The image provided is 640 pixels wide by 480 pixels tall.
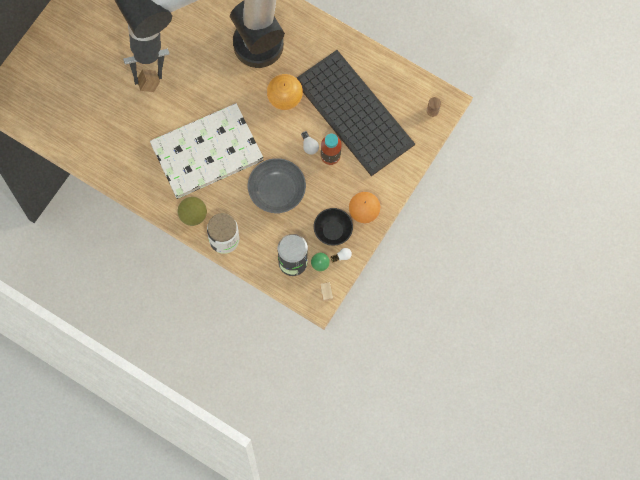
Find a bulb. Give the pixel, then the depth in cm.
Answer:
(309, 143), 320.6 cm

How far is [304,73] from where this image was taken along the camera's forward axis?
328.2 centimetres

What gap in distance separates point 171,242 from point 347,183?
3.302ft

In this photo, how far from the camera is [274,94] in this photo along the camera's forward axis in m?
3.207

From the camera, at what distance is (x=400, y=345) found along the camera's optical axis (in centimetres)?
399.6

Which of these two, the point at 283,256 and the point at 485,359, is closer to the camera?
the point at 283,256

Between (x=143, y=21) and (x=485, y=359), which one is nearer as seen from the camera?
(x=143, y=21)

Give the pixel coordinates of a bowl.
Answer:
(276, 185)

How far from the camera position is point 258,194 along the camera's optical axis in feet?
10.490

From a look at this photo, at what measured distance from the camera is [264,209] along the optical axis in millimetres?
3161

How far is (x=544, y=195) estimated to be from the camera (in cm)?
413.6

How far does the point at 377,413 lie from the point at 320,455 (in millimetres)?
202

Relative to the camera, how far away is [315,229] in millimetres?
3155

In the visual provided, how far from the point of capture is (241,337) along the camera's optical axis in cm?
399.7

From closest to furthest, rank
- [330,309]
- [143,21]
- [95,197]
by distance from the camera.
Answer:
[143,21] → [330,309] → [95,197]

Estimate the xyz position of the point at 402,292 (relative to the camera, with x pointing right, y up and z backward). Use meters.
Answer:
(0.241, -0.153, -4.043)

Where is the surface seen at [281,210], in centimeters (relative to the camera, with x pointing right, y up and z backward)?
(-8.8, 6.8, -317.5)

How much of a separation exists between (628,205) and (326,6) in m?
1.111

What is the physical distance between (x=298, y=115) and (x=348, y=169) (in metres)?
0.179
